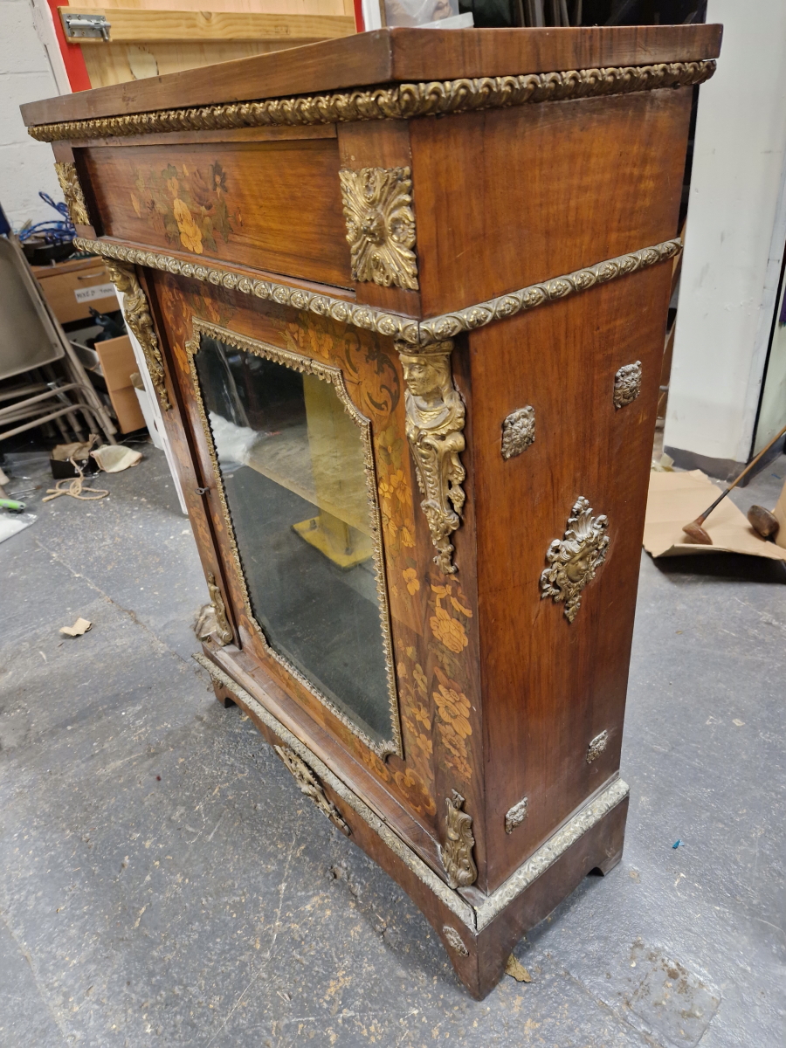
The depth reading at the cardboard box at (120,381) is 2.74m.
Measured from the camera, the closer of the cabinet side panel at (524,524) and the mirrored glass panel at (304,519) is the cabinet side panel.
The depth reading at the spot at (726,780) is 1.42m.
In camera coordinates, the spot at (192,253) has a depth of 1.03m.
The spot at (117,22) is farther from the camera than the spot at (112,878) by 0.26m.
